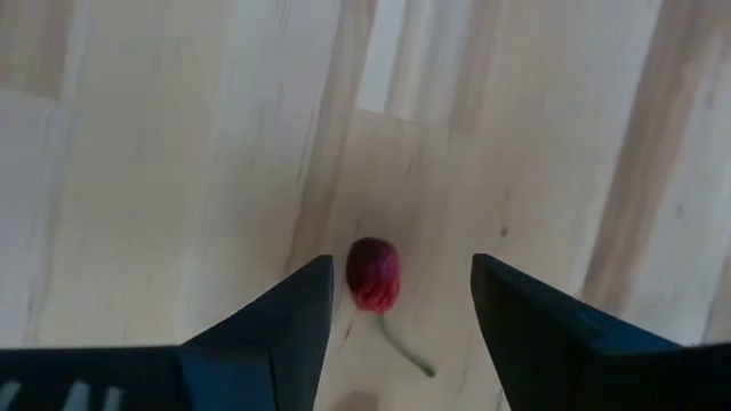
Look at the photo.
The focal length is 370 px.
From the lens, the spot at pixel (565, 53) is about 12.3cm away.
Seen from the camera, the spot at pixel (55, 215) lies at a depth of 12.7cm.
distance from the spot at pixel (657, 252) to the spot at pixel (106, 272) is roughly 19.5cm
The segment joining the spot at pixel (565, 53) and the spot at pixel (495, 394) has a length of 12.2cm.
The image puts the spot at pixel (495, 394) at a depth of 13.4cm.
Relative to the camera, the spot at pixel (708, 236) sits at a depth of 12.9cm.
The spot at pixel (509, 127) appears at a camera distance of 12.5cm.
